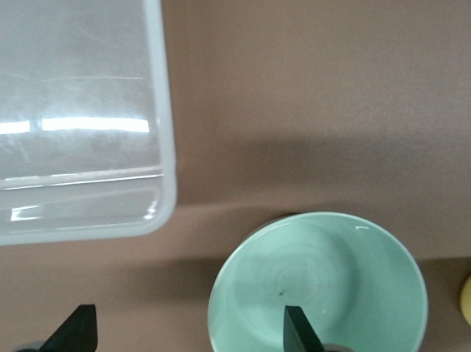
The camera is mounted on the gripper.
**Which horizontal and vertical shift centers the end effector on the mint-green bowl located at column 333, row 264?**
Needs 3.7 inches right and 0.6 inches up to point at the mint-green bowl.

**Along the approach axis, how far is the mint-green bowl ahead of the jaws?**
Estimated 2.2 inches.

